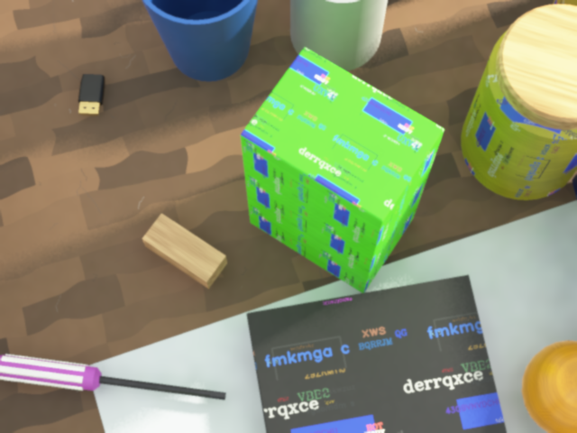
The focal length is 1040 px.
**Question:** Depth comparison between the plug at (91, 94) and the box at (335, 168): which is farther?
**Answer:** Looks like the plug.

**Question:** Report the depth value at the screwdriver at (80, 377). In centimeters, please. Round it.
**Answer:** Somewhere near 68 centimetres.

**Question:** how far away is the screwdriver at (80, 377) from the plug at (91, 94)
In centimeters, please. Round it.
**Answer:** Straight line: 21 centimetres.

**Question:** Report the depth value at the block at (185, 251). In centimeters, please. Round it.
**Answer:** It's about 71 centimetres away.

